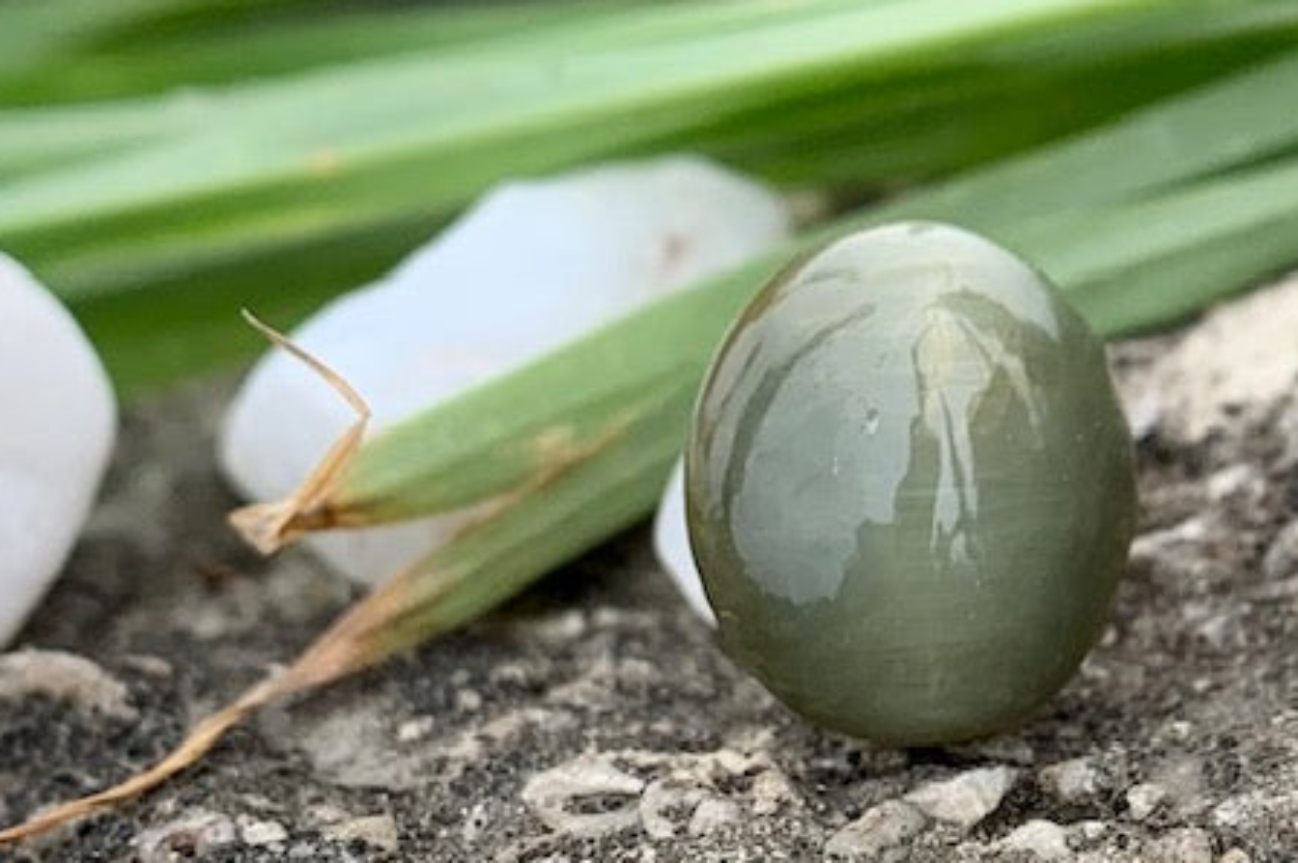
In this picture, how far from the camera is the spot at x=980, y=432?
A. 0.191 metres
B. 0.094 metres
B
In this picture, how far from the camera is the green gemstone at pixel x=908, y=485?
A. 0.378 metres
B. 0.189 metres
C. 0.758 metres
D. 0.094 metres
D
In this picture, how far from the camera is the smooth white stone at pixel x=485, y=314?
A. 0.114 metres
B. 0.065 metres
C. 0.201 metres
A
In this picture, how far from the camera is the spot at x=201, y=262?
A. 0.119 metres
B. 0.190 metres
A
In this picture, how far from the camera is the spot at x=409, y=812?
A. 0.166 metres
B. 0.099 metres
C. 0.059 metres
B
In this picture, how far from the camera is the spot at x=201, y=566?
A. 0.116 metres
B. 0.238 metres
A
